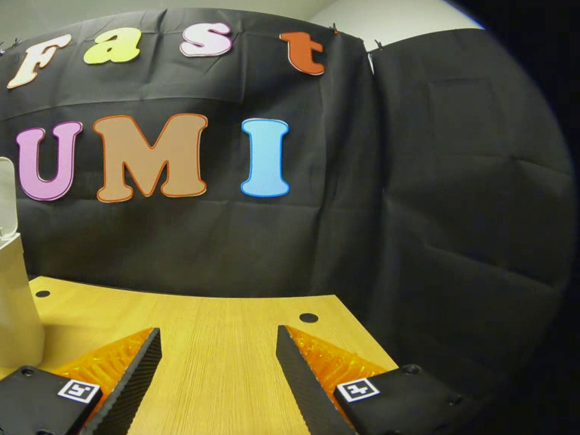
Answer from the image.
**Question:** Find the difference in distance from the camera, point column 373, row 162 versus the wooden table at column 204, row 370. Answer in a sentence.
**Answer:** With the wooden table at column 204, row 370 set to zero depth, point column 373, row 162 sits at 57.9 centimeters.

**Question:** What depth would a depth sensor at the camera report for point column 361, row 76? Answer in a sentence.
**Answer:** Point column 361, row 76 appears at a camera distance of 96.3 centimeters.

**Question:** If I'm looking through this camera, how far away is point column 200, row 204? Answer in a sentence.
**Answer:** Point column 200, row 204 has a depth from the camera of 74.0 centimeters.

